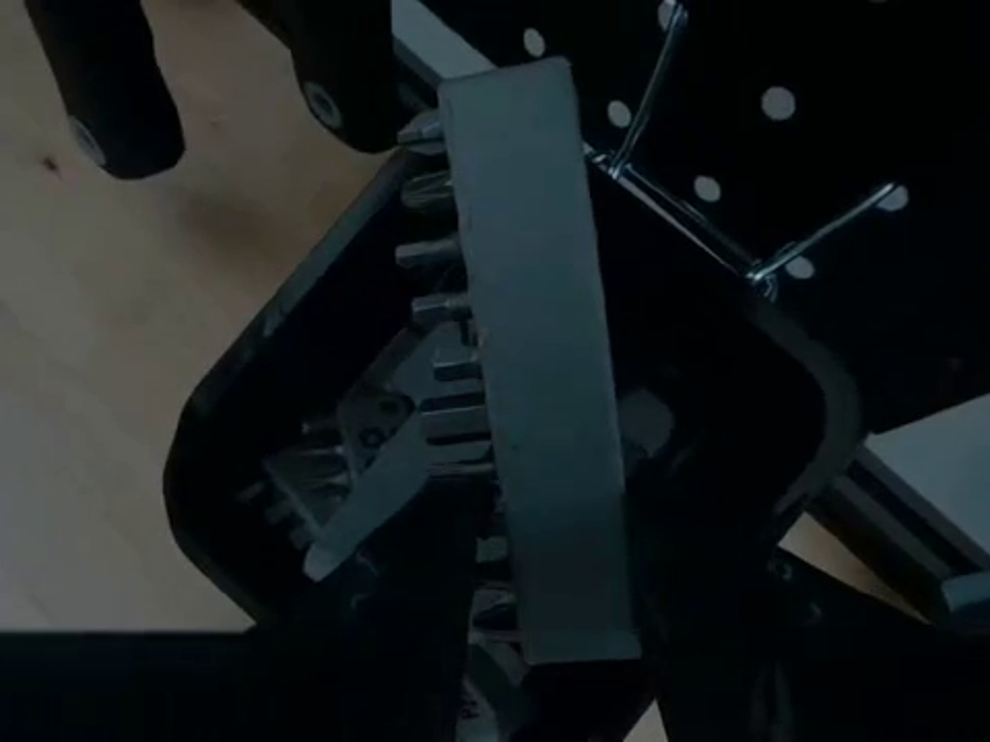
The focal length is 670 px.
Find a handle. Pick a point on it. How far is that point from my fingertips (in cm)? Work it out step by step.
Where the fingertips would meet: pixel (544, 486), depth ≈ 10.9 cm
Handle: pixel (95, 38), depth ≈ 14.2 cm
Forward = object depth − fingertip depth = 14.2 − 10.9 = 3.3 cm
Right of the fingertips ≈ -9.2 cm
Down from the fingertips ≈ -9.0 cm
Total distance = √(forward² + right² + down²) = √(3.3² + (-9.2)² + (-9.0)²) = 13.3 cm
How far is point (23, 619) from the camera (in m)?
0.17
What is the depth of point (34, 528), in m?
0.18
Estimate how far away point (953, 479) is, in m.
0.21
